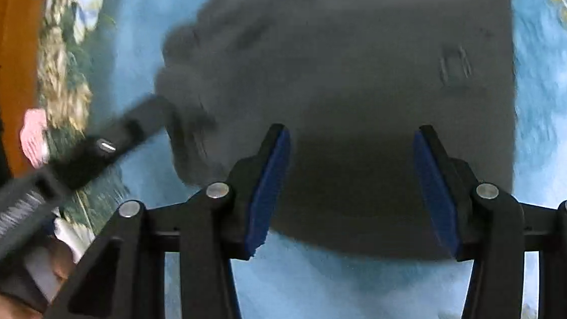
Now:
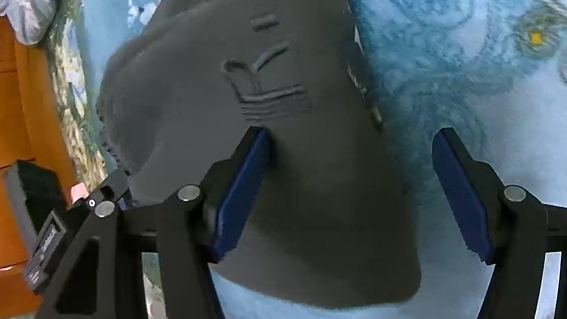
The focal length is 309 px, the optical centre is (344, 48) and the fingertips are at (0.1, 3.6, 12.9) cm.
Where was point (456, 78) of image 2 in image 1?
[549, 101]
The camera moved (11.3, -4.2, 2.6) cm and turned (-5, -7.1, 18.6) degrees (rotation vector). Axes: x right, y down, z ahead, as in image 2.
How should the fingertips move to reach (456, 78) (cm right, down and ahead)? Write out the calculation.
In image 1: (549, 101)
Lens distortion: too large to triangulate
Depth by eye ≈ 13.3 cm
Right of the camera ≈ 5.1 cm
Down from the camera ≈ 1.4 cm
Offset = (right, down, depth) - fingertips = (5.1, 1.4, 13.3) - (0.1, 3.6, 12.9) = (5.0, -2.2, 0.4) cm
Between the fingers? no
